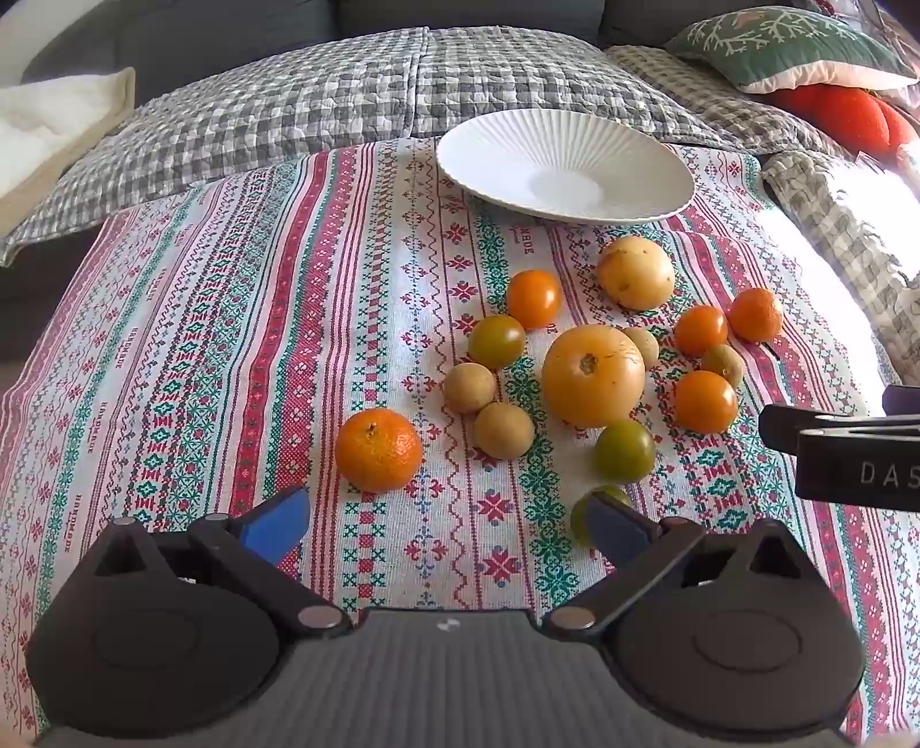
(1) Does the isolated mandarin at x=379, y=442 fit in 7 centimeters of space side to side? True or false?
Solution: True
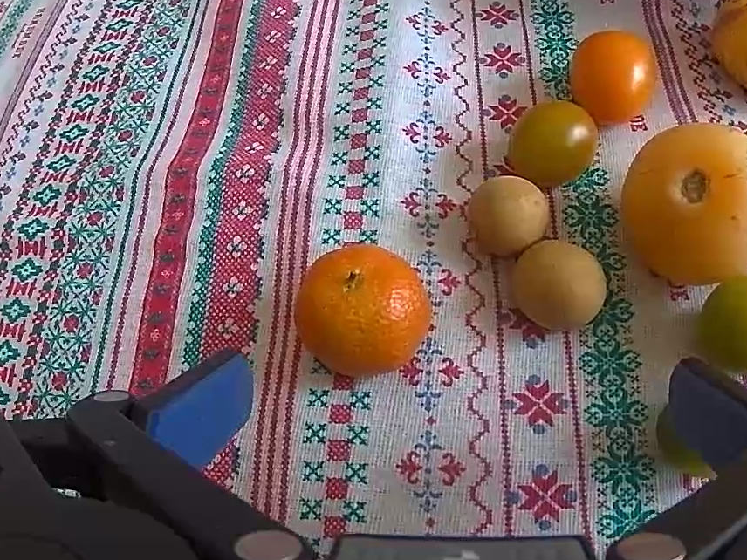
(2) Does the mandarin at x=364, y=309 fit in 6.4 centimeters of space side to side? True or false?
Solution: True
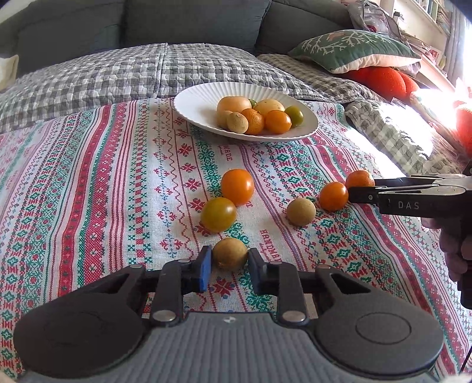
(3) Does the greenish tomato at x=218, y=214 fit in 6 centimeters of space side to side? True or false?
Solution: True
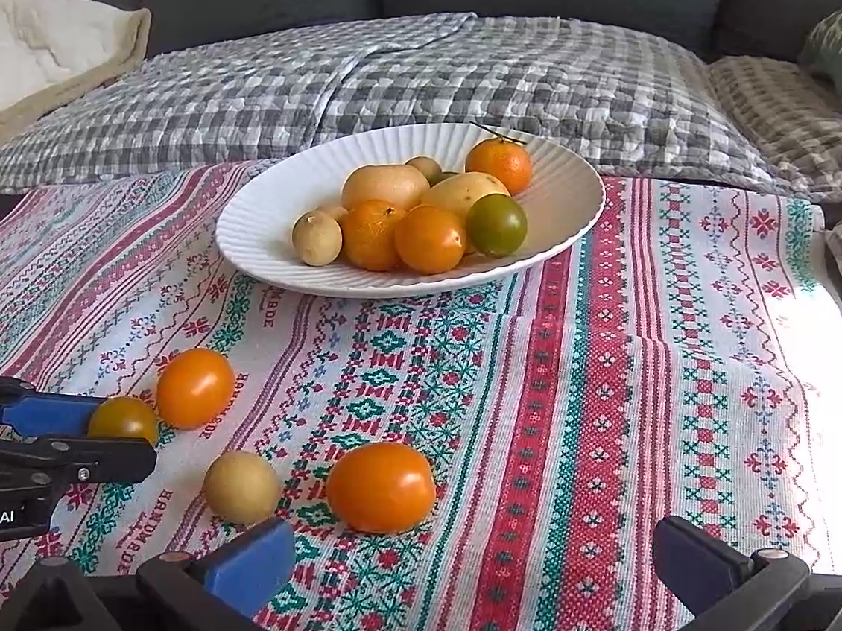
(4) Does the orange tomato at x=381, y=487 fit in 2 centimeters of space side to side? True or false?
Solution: False
